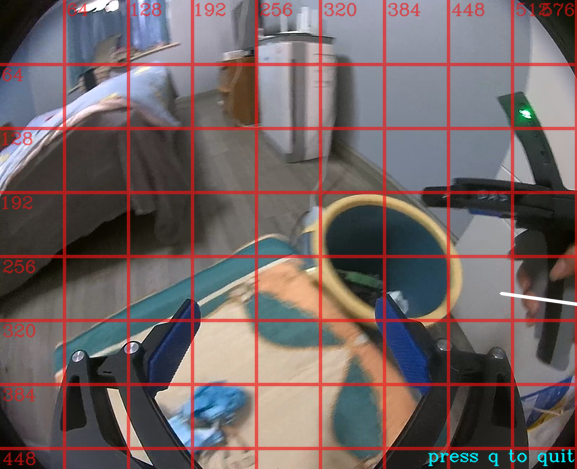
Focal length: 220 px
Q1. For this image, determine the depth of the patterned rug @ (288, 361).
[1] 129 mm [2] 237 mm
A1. [2] 237 mm

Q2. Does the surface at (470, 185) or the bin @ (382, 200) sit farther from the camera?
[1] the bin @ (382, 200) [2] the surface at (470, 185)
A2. [1] the bin @ (382, 200)

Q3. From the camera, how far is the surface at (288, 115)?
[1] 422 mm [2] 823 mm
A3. [2] 823 mm

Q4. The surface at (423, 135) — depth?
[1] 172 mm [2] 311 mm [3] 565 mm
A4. [3] 565 mm

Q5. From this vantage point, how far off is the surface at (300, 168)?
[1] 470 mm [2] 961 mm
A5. [2] 961 mm

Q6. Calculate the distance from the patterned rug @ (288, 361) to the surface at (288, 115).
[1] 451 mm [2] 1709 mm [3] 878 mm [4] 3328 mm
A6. [3] 878 mm

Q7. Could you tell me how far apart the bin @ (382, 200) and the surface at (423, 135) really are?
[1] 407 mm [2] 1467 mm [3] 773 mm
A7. [1] 407 mm

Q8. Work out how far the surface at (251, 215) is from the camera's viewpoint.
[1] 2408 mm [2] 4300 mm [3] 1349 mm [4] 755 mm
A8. [4] 755 mm

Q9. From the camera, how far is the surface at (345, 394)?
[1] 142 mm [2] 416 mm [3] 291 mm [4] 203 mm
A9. [4] 203 mm

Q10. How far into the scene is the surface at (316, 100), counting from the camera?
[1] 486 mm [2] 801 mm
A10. [2] 801 mm

